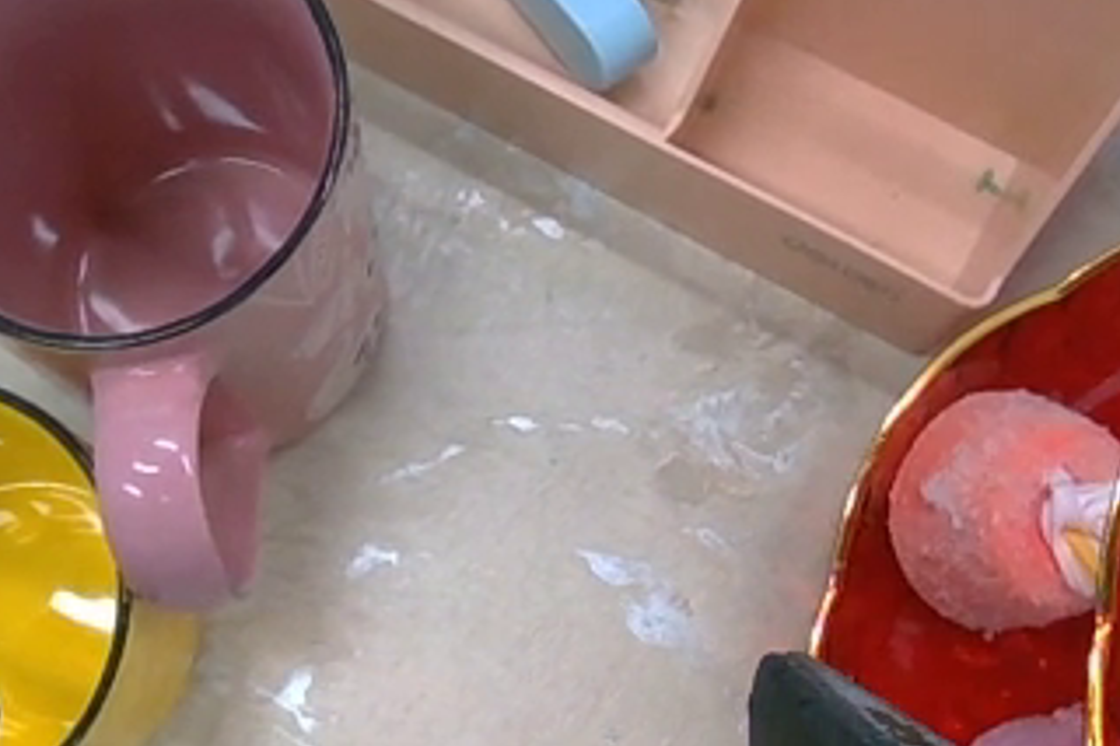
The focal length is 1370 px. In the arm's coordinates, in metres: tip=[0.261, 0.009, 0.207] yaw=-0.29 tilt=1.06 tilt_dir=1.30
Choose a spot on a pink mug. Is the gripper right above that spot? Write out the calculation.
Pink mug: at (110, 127)
Where the gripper would land: (421, 732)
Error right in the picture ≈ -0.069 m
Error up in the picture ≈ 0.134 m
Picture right, in the arm's axes = (cos(yaw), sin(yaw)) = (cos(-0.29), sin(-0.29)) = (0.958, -0.286)
Picture up, in the arm's axes = (-sin(yaw), cos(yaw)) = (0.286, 0.958)
Move = error right × picture right + error up × picture up = -0.069 × (0.958, -0.286) + 0.134 × (0.286, 0.958) = (-0.028, 0.148) m
Goal = tip + move = (0.261, 0.009) + (-0.028, 0.148) = (0.233, 0.157) m
Distance to move = √((-0.028)² + 0.148²) = 0.151 m
Lined up (within 0.02 m)? 0.151 ≥ 0.02, so no
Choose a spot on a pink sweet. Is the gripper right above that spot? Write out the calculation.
Pink sweet: at (971, 481)
Where the gripper would land: (421, 732)
Error right in the picture ≈ 0.123 m
Error up in the picture ≈ 0.052 m
Picture right, in the arm's axes = (cos(yaw), sin(yaw)) = (cos(-0.29), sin(-0.29)) = (0.958, -0.286)
Picture up, in the arm's axes = (-sin(yaw), cos(yaw)) = (0.286, 0.958)
Move = error right × picture right + error up × picture up = 0.123 × (0.958, -0.286) + 0.052 × (0.286, 0.958) = (0.133, 0.015) m
Goal = tip + move = (0.261, 0.009) + (0.133, 0.015) = (0.394, 0.024) m
Distance to move = √(0.133² + 0.015²) = 0.134 m
Lined up (within 0.02 m)? 0.134 ≥ 0.02, so no
